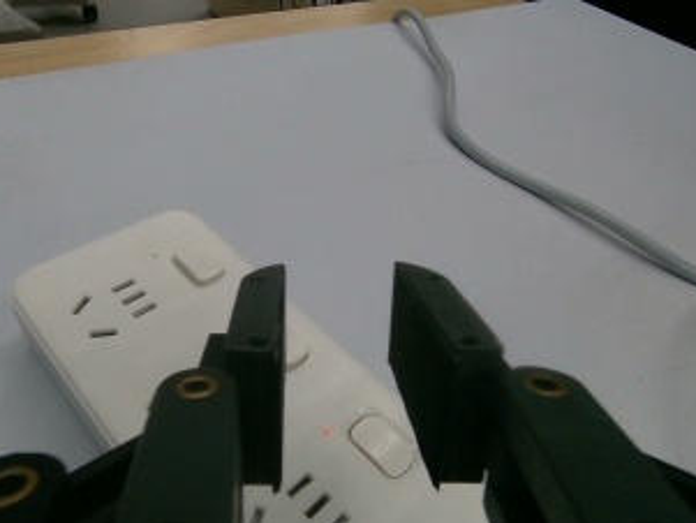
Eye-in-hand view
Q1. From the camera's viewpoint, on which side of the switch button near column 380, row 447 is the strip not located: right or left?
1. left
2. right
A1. 2

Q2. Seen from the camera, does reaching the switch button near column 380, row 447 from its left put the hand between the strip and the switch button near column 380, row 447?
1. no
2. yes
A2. 2

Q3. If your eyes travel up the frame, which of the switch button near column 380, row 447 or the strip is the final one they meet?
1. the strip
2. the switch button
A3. 1

